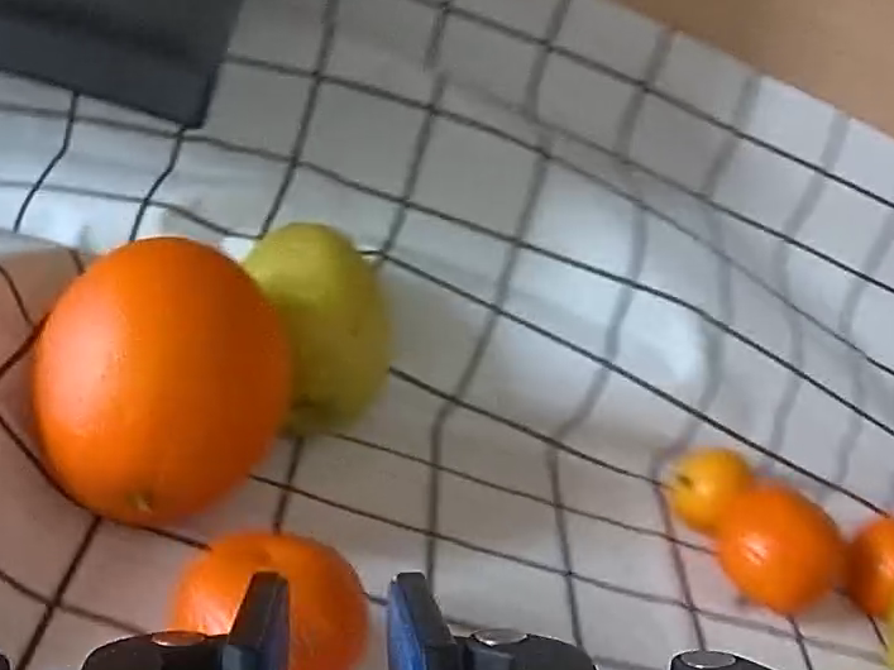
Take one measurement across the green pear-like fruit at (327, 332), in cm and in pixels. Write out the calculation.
True size ≈ 6.5 cm
Opposite edges: (298, 223), (351, 420)
Apparent size = √((351 - 298)² + (420 - 223)²) = 204 px
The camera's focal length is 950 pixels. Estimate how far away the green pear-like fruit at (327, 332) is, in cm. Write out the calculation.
Depth = focal length · true size / apparent size = 950 · 6.5 / 204 = 30.3 cm
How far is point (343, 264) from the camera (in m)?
0.30
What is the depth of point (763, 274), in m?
0.40
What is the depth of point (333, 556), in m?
0.21
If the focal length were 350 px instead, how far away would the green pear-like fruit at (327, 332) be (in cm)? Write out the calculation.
Depth = focal length · true size / apparent size = 350 · 6.5 / 204 = 11.2 cm
